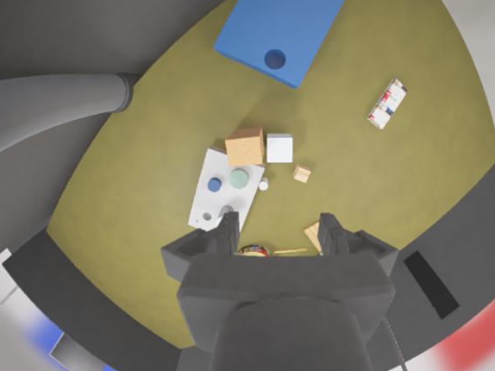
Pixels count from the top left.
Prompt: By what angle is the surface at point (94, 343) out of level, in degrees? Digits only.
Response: 90

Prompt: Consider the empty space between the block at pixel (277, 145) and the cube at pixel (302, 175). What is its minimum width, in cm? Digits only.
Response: 2.3

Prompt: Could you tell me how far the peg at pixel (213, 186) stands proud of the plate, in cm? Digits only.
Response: 1.4

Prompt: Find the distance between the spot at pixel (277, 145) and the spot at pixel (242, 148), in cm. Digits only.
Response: 7.9

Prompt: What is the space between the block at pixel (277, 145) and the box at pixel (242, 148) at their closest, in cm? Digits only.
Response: 0.7

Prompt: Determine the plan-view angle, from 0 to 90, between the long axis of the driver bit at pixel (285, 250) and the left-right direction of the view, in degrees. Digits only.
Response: 7

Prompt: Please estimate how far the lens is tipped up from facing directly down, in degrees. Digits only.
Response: 23

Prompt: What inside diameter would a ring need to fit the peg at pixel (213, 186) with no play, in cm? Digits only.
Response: 2.5

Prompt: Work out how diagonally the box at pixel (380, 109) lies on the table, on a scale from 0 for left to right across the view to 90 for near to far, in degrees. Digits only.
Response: 58

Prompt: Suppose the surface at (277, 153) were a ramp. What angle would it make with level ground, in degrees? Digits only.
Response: 0

